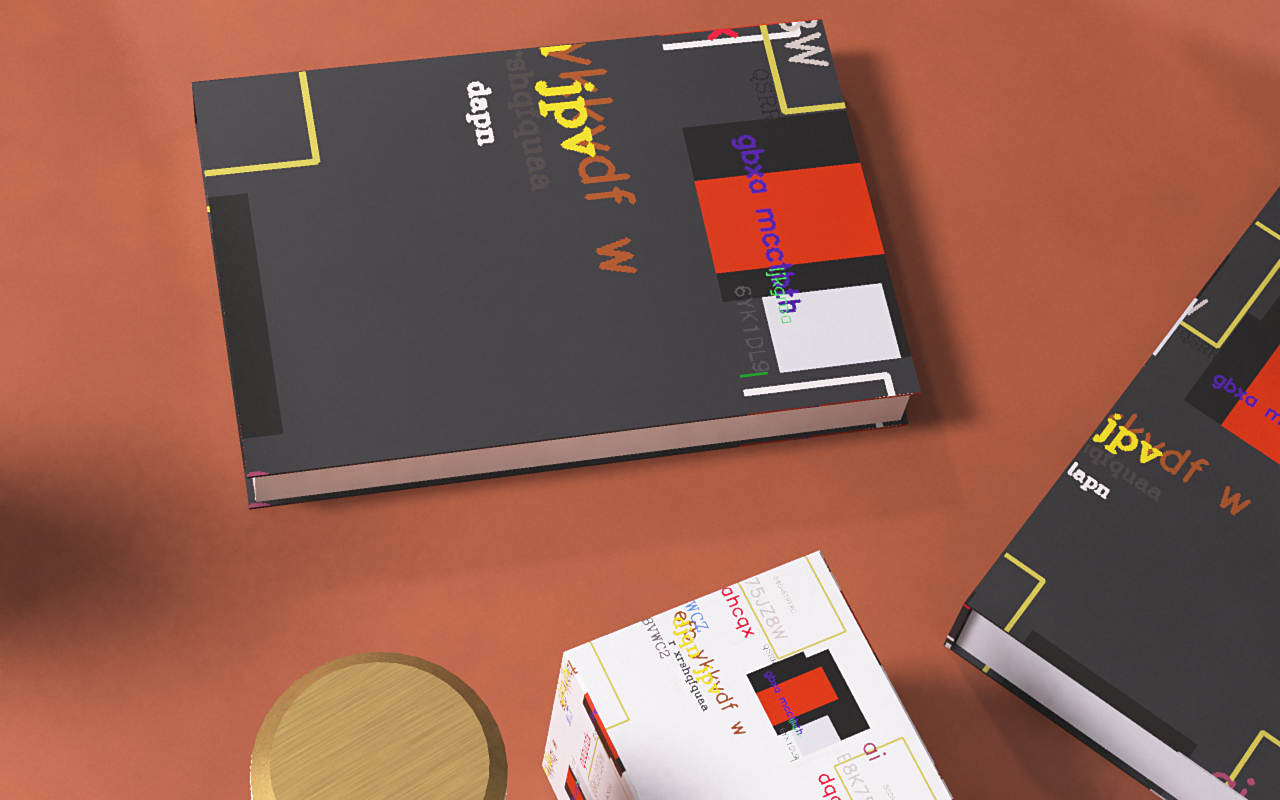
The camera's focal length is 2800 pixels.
point (x=803, y=143) z-depth:
79.4cm
distance from camera to the book at (x=545, y=260):
76.7cm
point (x=477, y=721) camera range:
58.1cm
